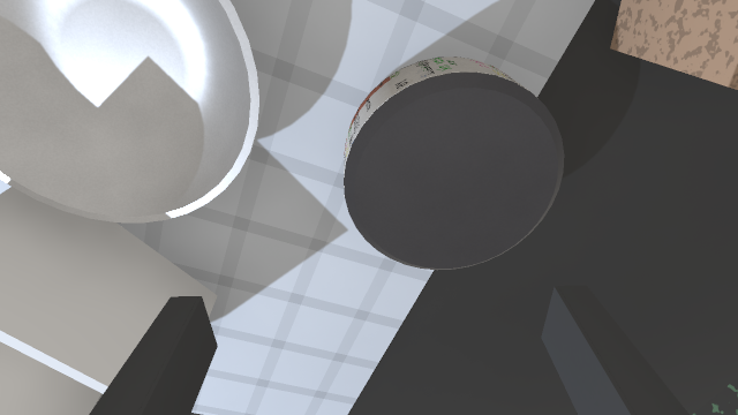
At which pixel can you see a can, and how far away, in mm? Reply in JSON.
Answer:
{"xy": [450, 164], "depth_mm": 148}

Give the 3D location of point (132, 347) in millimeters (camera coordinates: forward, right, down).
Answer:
(167, -98, 58)

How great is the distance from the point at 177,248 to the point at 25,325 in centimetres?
7.1

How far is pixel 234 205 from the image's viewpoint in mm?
193

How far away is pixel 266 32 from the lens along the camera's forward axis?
6.09 inches

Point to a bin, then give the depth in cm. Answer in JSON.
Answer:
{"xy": [74, 304], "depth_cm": 15.8}

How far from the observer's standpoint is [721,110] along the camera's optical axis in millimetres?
180

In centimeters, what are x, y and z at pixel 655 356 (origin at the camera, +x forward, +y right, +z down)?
(26.7, 18.9, 9.9)

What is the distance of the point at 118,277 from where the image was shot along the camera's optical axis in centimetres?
18.0

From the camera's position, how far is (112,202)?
0.162 m

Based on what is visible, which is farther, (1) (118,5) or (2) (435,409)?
(2) (435,409)

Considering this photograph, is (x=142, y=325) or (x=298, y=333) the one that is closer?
(x=142, y=325)

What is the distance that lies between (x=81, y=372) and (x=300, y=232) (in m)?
0.101

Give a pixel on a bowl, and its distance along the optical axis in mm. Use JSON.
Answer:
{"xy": [125, 104], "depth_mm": 163}

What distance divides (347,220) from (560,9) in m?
0.126

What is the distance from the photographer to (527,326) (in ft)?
0.812

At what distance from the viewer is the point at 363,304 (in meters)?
0.230

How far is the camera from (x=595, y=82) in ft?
0.563

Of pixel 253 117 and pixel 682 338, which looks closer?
pixel 253 117

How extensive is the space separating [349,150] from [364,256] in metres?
0.079
